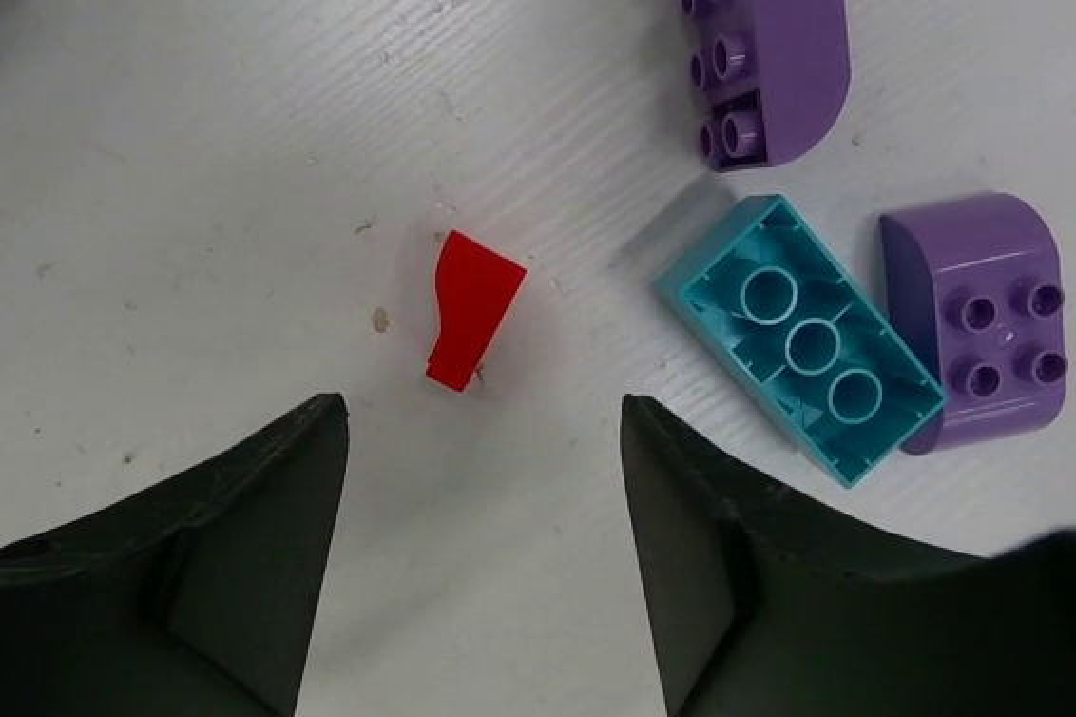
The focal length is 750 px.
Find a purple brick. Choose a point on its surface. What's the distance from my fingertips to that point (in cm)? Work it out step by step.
Where the fingertips would meet: at (478, 411), depth ≈ 14.9 cm
Purple brick: at (972, 263), depth ≈ 17.0 cm
Forward = object depth - fingertip depth = 17.0 - 14.9 = 2.1 cm
Right of the fingertips ≈ 11.3 cm
Down from the fingertips ≈ -3.2 cm
Total distance = √(forward² + right² + down²) = √(2.1² + 11.3² + (-3.2)²) = 11.9 cm
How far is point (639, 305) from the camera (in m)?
0.185
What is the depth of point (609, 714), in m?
0.203
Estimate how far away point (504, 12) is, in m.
0.171
